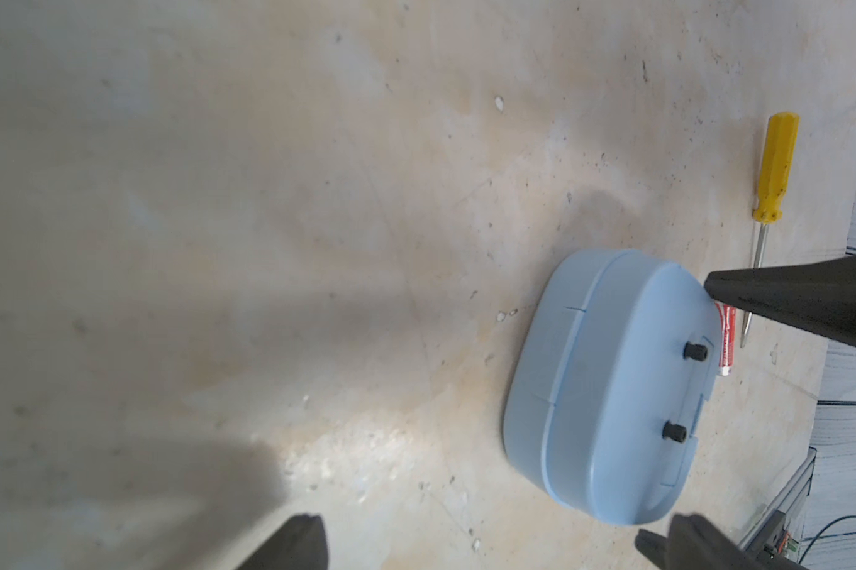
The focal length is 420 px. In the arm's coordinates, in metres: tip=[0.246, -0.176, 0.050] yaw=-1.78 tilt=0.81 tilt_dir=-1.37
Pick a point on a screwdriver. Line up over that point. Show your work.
Screwdriver: at (782, 125)
Where the gripper would land: (393, 456)
Error right in the picture ≈ 0.285 m
Error up in the picture ≈ 0.115 m
Picture right, in the arm's axes = (cos(yaw), sin(yaw)) = (cos(-1.78), sin(-1.78)) = (-0.208, -0.978)
Picture up, in the arm's axes = (-sin(yaw), cos(yaw)) = (0.978, -0.208)
Move = error right × picture right + error up × picture up = 0.285 × (-0.208, -0.978) + 0.115 × (0.978, -0.208) = (0.053, -0.303) m
Target = tip + move = (0.246, -0.176) + (0.053, -0.303) = (0.299, -0.479) m
Length of the move = √(0.053² + (-0.303)²) = 0.308 m
Already lined up (within 0.02 m)? 0.308 ≥ 0.02, so no
